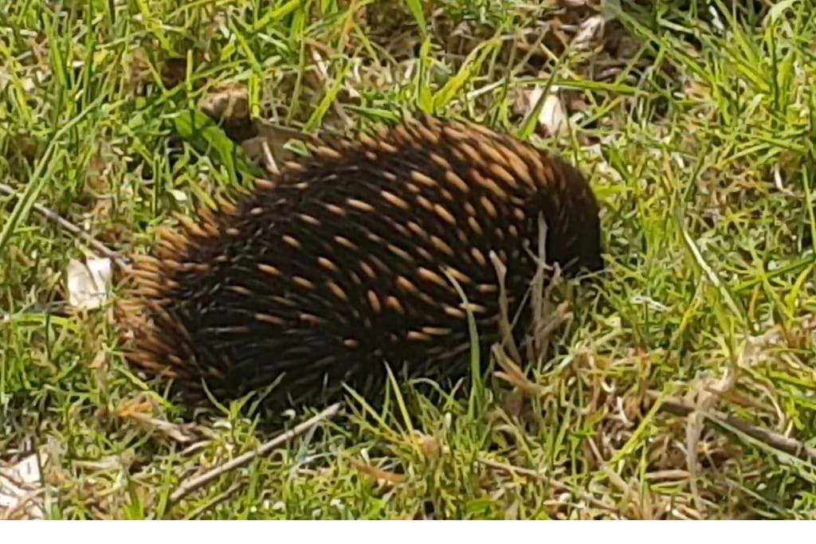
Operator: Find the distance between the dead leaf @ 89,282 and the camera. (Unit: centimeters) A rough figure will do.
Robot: Roughly 176 centimeters.
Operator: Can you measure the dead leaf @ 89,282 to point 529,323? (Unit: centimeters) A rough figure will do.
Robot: Roughly 32 centimeters in a straight line.
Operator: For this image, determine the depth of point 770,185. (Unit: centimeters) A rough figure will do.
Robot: Approximately 179 centimeters.
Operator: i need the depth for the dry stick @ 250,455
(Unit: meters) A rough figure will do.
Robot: It's roughly 1.65 meters from the lens.
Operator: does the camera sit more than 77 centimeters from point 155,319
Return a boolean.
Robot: True
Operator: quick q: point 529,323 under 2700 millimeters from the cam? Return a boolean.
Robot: True
